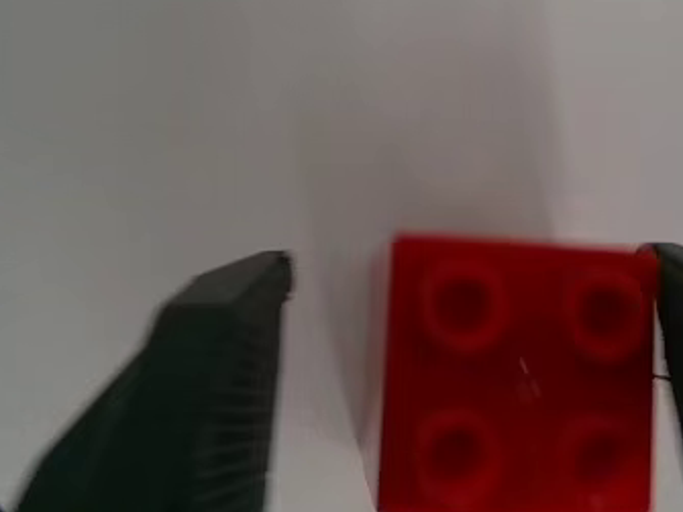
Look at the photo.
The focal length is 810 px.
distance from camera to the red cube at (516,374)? 3.6 in, roughly.
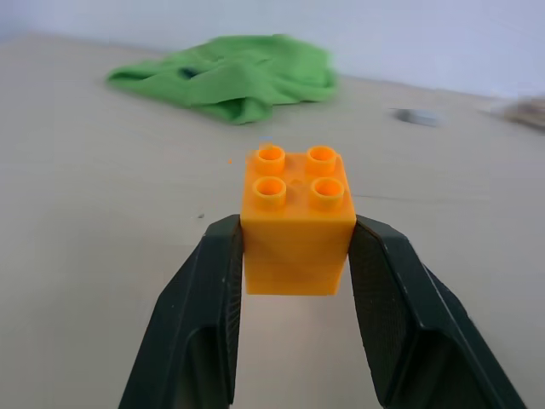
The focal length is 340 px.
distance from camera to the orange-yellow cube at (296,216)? 3.5 in, roughly.
